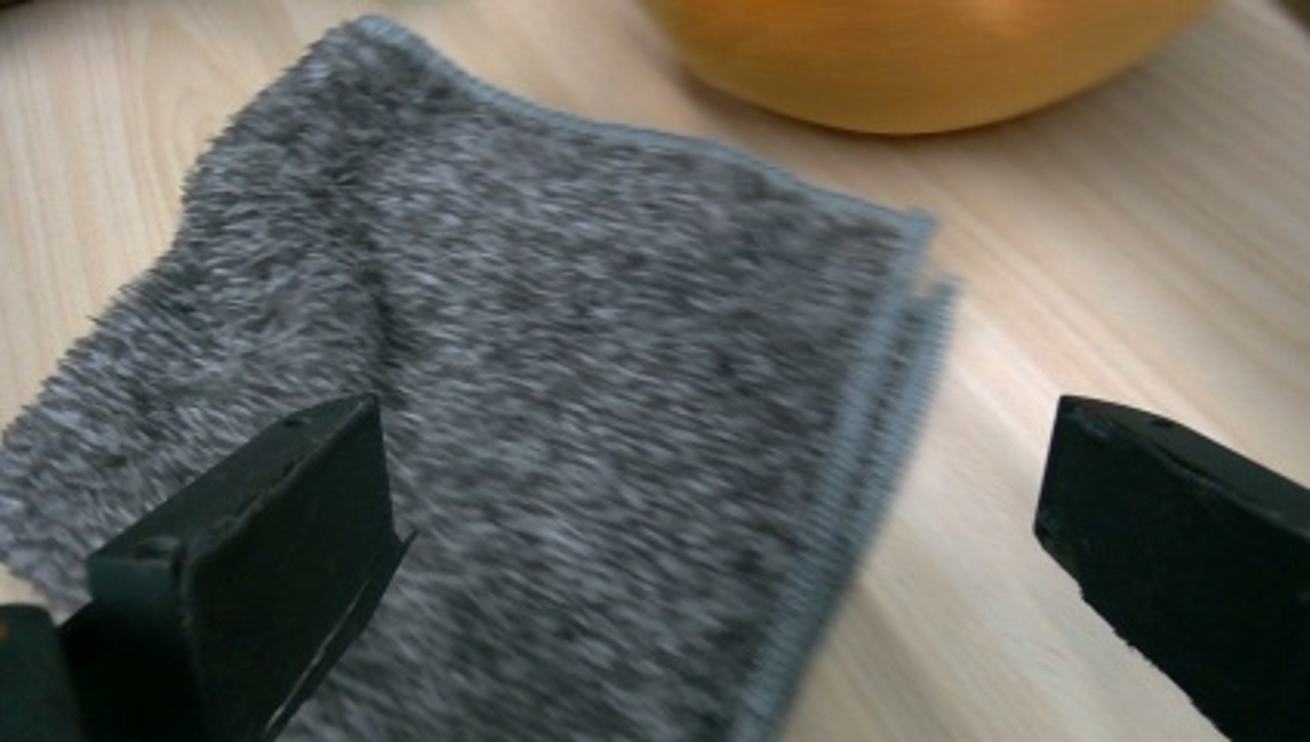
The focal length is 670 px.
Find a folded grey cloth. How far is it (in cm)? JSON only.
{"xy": [526, 431], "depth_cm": 14.3}
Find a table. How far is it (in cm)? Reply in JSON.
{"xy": [1079, 264], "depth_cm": 15.5}
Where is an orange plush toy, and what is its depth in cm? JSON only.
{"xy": [928, 54], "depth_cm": 13.4}
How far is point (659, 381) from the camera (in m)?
0.146
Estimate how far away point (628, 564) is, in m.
0.130
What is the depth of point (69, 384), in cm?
14.7
